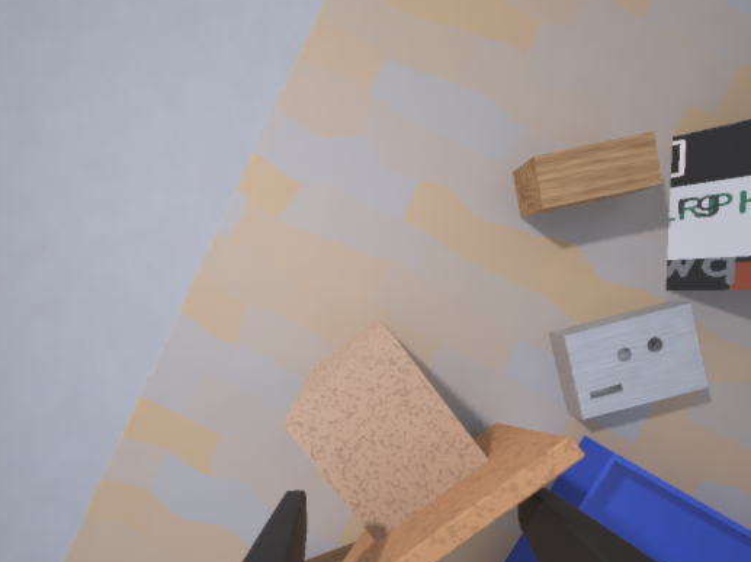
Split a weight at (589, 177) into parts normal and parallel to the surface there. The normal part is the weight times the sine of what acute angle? 90 deg
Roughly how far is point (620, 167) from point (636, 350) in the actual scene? 0.097 m
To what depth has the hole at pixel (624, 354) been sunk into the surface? 0.006 m
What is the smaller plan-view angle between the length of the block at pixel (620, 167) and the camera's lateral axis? 11 deg
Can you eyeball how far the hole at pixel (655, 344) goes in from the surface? 0.009 m
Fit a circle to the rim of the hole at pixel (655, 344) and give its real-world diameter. 0.008 m
